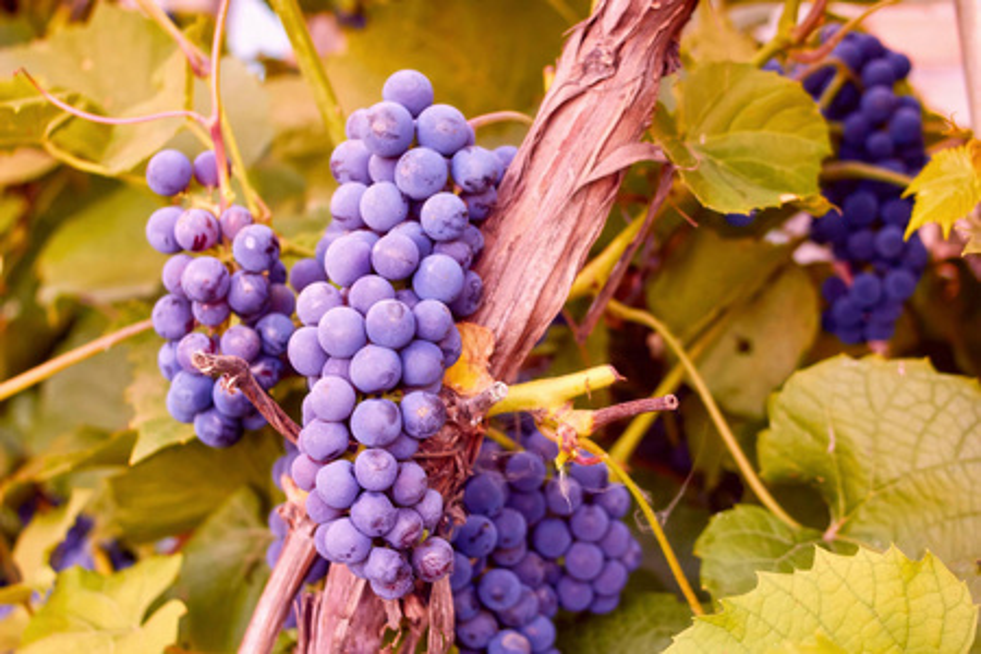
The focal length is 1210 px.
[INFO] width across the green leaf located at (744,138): 6 centimeters
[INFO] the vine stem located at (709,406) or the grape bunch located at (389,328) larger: the grape bunch
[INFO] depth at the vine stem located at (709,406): 48 centimeters
